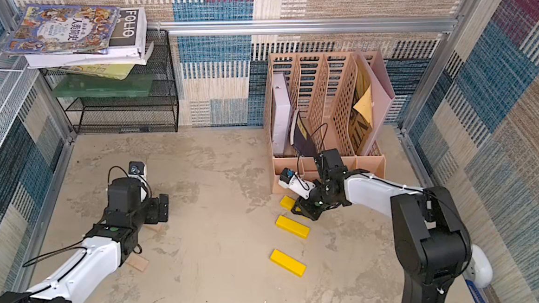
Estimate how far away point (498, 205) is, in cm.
86.2
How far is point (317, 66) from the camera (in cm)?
108.1
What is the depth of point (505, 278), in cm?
84.7
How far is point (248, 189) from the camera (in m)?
1.07
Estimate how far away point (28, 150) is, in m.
1.03
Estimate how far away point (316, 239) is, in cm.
96.8
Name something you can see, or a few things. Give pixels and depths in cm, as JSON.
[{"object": "dark notebook in organizer", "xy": [304, 142], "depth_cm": 109.9}, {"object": "black and white Folio book", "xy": [128, 45], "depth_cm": 82.1}, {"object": "colourful picture book", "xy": [39, 29], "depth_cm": 82.9}, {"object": "white binder in organizer", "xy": [282, 101], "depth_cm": 100.7}, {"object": "yellow paper in organizer", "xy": [364, 105], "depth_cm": 92.3}, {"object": "black wire shelf rack", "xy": [158, 112], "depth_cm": 121.2}]
